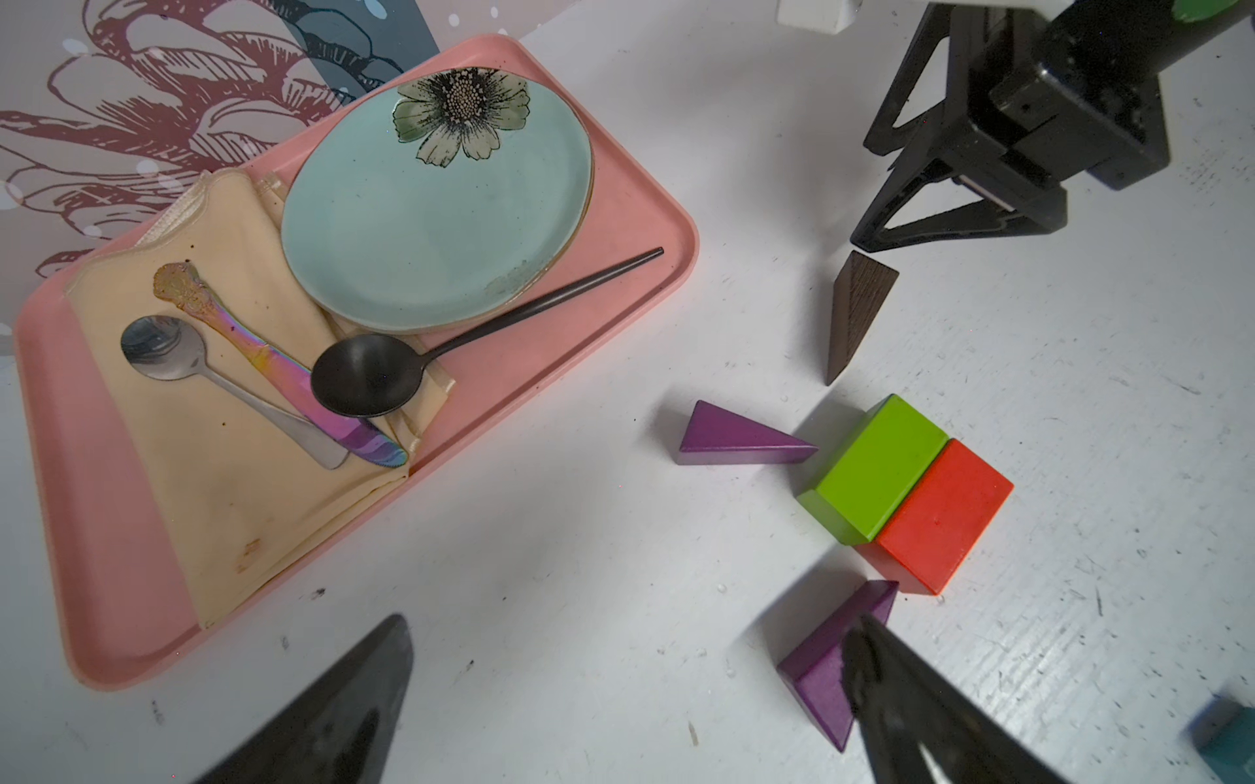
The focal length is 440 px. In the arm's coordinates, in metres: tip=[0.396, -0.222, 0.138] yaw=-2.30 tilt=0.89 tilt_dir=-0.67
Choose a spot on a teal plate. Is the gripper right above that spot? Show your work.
Teal plate: at (435, 217)
Going straight down, the gripper lands at: (644, 611)
Error right in the picture ~ -0.131 m
Error up in the picture ~ 0.219 m
Picture right, in the arm's axes = (cos(yaw), sin(yaw)) = (cos(-2.30), sin(-2.30)) = (-0.666, -0.746)
Picture up, in the arm's axes = (-sin(yaw), cos(yaw)) = (0.746, -0.666)
Move = error right * picture right + error up * picture up = -0.131 * (-0.666, -0.746) + 0.219 * (0.746, -0.666) = (0.251, -0.048) m
New position = tip + move = (0.396, -0.222) + (0.251, -0.048) = (0.647, -0.270) m
Distance to move = sqrt(0.251**2 + (-0.048)**2) = 0.256 m
Lined up (within 0.02 m)? 0.256 >= 0.02, so no
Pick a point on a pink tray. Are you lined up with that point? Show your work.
Pink tray: at (102, 543)
Going straight down, the gripper lands at: (644, 611)
Error right in the picture ~ -0.290 m
Error up in the picture ~ 0.032 m
Picture right, in the arm's axes = (cos(yaw), sin(yaw)) = (cos(-2.30), sin(-2.30)) = (-0.666, -0.746)
Picture up, in the arm's axes = (-sin(yaw), cos(yaw)) = (0.746, -0.666)
Move = error right * picture right + error up * picture up = -0.290 * (-0.666, -0.746) + 0.032 * (0.746, -0.666) = (0.217, 0.195) m
New position = tip + move = (0.396, -0.222) + (0.217, 0.195) = (0.613, -0.027) m
Distance to move = sqrt(0.217**2 + 0.195**2) = 0.292 m
Lined up (within 0.02 m)? 0.292 >= 0.02, so no
